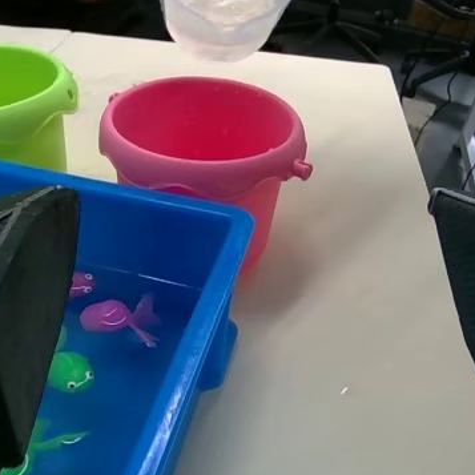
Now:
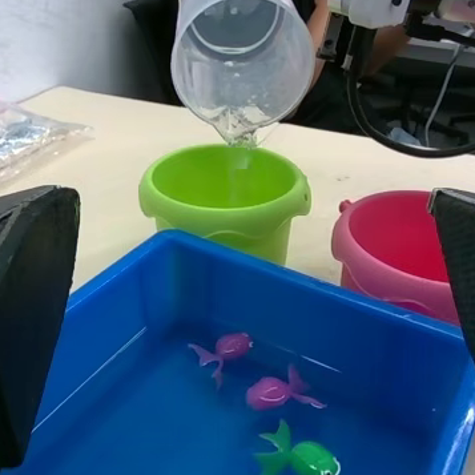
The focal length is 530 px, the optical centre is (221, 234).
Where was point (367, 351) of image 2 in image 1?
[140, 244]
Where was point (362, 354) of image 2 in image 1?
[136, 248]
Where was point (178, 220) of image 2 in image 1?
out of view
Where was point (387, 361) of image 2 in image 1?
[161, 250]
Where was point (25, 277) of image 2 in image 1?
on the gripper
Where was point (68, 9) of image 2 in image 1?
out of view
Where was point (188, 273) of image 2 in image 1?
out of view
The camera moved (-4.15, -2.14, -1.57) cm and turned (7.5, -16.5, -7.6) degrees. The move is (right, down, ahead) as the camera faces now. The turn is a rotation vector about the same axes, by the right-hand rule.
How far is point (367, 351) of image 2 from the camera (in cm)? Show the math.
Same point in image 1: (140, 244)
Lens distortion: small
Corrected for the turn = (140, 244) rotated by (-7.5, 16.5, 7.6) degrees = (288, 313)
Disparity in x = 288 − 367 = -79 px
Pixels from centre = 288 − 221 = 67 px
Depth = (focal length × move right − pixels from centre × move ahead) / disparity = (530 × (-4.15) − 67 × (-1.57)) / (-79) = (-2199.5 − (-105.19)) / (-79) = -2094.31 / (-79) = 26.5 cm
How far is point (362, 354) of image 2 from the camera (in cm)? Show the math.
Same point in image 1: (136, 248)
Lens distortion: small
Corrected for the turn = (136, 248) rotated by (-7.5, 16.5, 7.6) degrees = (284, 317)
Disparity in x = 284 − 362 = -78 px
Pixels from centre = 284 − 221 = 63 px
Depth = (focal length × move right − pixels from centre × move ahead) / disparity = (530 × (-4.15) − 63 × (-1.57)) / (-78) = (-2199.5 − (-98.91)) / (-78) = -2100.59 / (-78) = 26.9 cm
